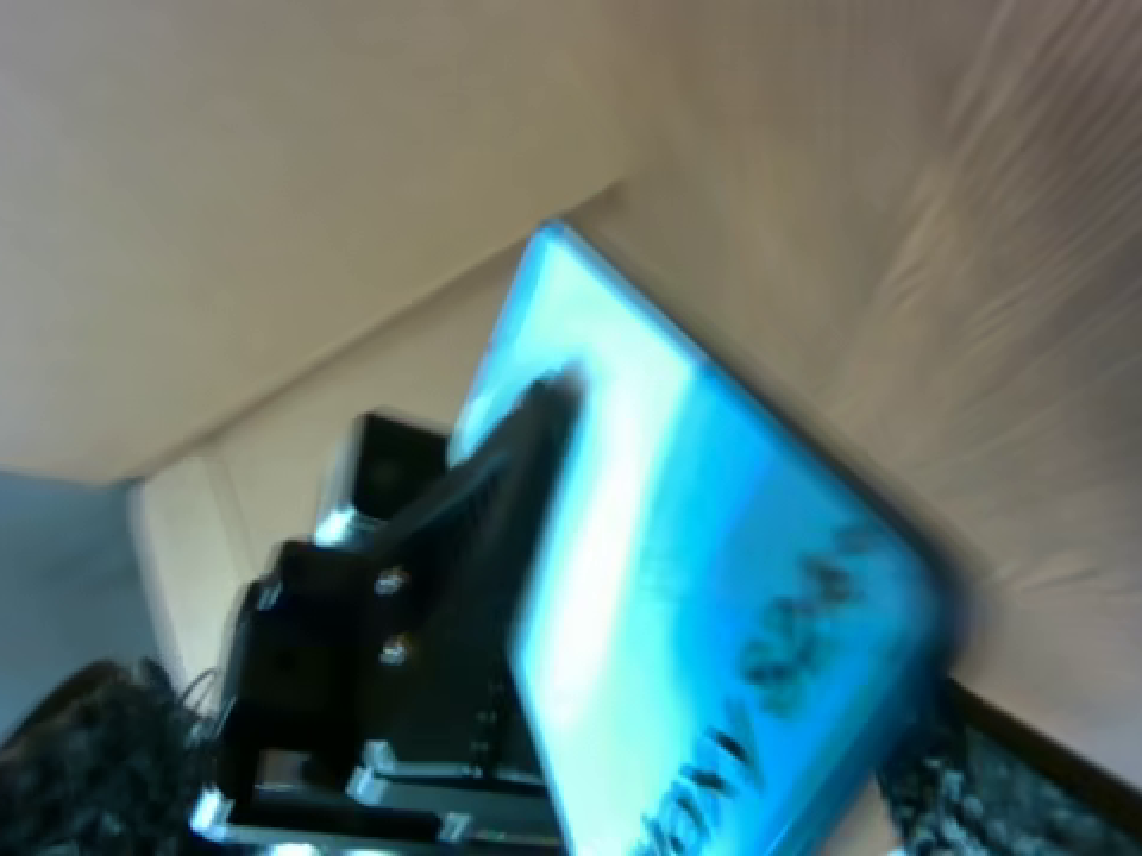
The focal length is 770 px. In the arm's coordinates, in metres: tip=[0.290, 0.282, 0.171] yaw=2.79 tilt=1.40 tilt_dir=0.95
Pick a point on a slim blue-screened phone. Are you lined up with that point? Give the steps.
Slim blue-screened phone: at (736, 633)
Where the gripper would land if lowered straight down: (748, 592)
Offset right in the image ≈ 0.004 m
Offset up in the image ≈ -0.002 m
Image right, in the arm's axes = (cos(yaw), sin(yaw)) = (cos(2.79), sin(2.79)) = (-0.939, 0.344)
Image up, in the arm's axes = (-sin(yaw), cos(yaw)) = (-0.344, -0.939)
Move = offset right × image right + offset up × image up = 0.004 × (-0.939, 0.344) + (-0.002) × (-0.344, -0.939) = (-0.003, 0.003) m
Goal = tip + move = (0.290, 0.282) + (-0.003, 0.003) = (0.287, 0.285) m
Distance to move = √((-0.003)² + 0.003²) = 0.004 m
Lined up (within 0.02 m)? 0.004 < 0.02, so yes
